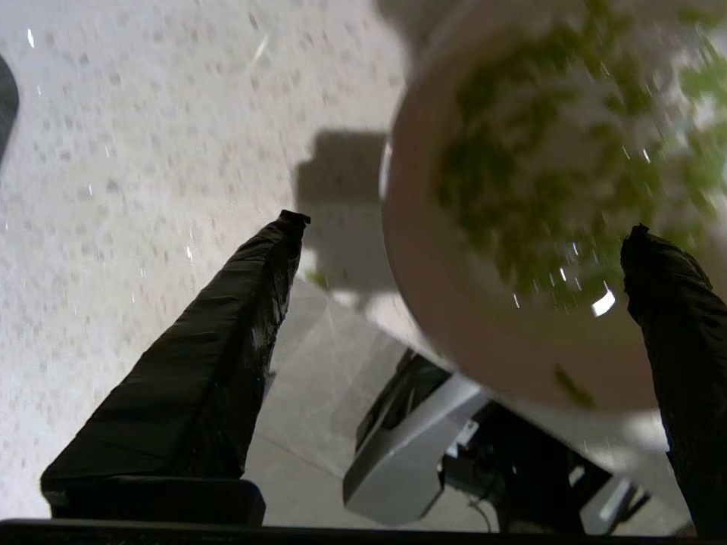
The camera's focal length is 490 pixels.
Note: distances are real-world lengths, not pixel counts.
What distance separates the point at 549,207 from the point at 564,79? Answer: ~1.6 in
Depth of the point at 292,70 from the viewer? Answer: ~6.2 in
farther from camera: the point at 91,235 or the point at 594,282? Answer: The point at 91,235
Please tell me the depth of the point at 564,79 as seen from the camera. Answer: ~5.9 in
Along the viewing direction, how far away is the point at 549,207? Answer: ~6.3 in
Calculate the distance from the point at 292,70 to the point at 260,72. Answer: ~0.4 in
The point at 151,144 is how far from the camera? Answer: ~6.9 in
